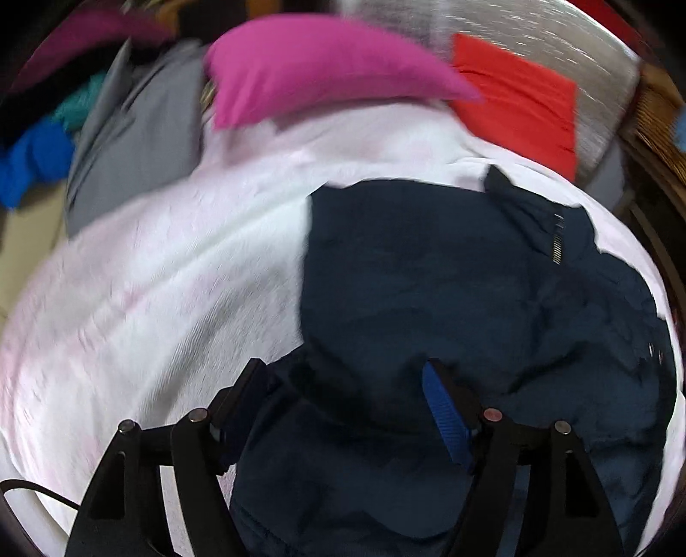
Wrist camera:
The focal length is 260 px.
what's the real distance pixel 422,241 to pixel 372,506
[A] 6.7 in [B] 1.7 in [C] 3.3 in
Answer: [A]
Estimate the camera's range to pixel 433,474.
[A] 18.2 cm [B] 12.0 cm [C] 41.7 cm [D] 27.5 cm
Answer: [B]
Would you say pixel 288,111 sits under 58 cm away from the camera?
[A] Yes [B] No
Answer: [A]
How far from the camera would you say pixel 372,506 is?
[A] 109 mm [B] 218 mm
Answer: [A]
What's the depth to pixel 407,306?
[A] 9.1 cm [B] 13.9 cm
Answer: [B]
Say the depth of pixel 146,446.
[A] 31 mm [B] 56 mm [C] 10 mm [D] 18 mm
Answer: [B]
